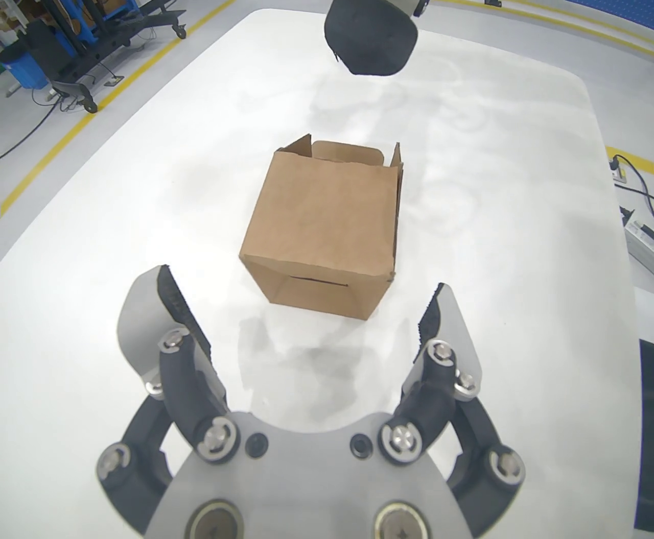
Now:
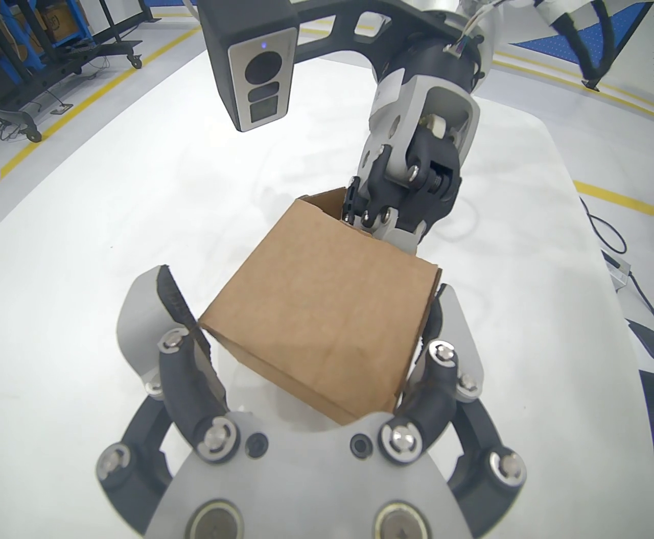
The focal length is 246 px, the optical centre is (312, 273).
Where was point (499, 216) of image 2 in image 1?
[515, 165]
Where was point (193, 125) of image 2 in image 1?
[235, 84]
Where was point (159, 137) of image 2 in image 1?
[207, 95]
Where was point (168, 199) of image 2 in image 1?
[214, 146]
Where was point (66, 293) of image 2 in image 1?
[139, 213]
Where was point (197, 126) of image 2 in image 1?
[239, 85]
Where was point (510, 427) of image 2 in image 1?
[488, 336]
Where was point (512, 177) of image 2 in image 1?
[536, 130]
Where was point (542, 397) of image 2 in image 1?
[526, 318]
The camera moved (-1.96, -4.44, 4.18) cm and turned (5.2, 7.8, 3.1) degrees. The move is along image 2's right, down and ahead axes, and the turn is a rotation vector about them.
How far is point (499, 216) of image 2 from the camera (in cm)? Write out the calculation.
In image 1: (515, 165)
Lens distortion: too large to triangulate
Estimated depth ≈ 25.3 cm
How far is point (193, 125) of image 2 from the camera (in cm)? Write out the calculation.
In image 1: (235, 84)
Lens distortion: too large to triangulate
Estimated depth ≈ 29.4 cm
